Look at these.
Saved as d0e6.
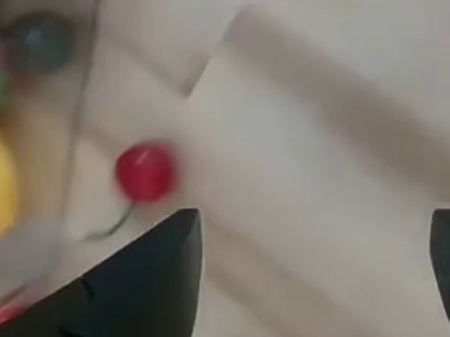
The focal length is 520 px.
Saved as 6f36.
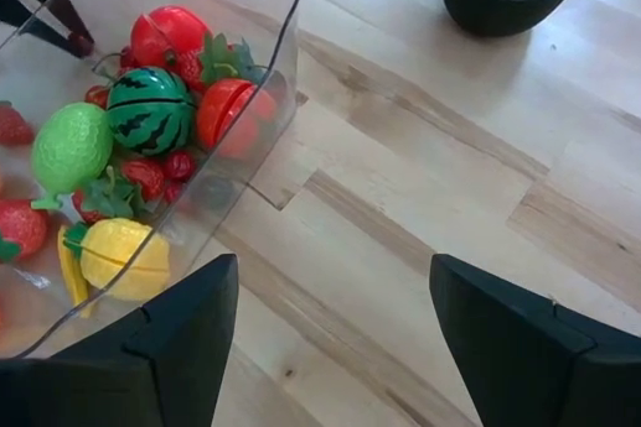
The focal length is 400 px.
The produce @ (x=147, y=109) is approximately 5.8 cm in width.
